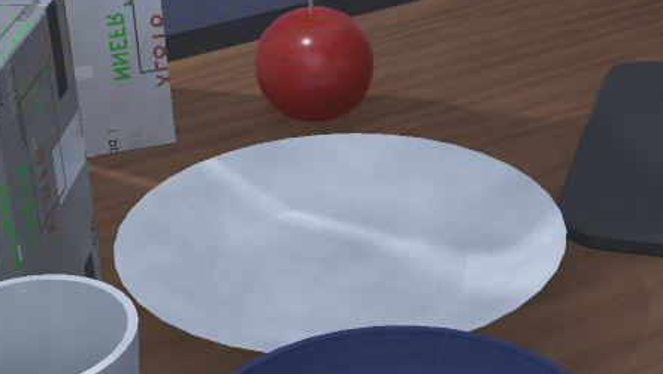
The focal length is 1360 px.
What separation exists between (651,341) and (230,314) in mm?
181

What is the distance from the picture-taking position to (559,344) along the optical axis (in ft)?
1.892

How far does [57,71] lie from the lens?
1.702ft

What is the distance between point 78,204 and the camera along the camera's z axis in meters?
0.547

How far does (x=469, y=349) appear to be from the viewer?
0.506 m

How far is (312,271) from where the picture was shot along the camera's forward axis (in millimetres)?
631

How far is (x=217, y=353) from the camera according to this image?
58.2cm

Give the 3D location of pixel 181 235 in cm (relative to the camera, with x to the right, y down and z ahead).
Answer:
(-7.2, 2.3, 65.2)

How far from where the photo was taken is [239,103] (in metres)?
0.818

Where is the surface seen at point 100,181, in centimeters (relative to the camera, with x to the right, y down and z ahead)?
(-12.5, -0.3, 73.3)

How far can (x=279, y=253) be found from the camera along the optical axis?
25.50 inches

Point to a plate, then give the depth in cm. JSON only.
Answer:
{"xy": [338, 240], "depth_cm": 65.7}
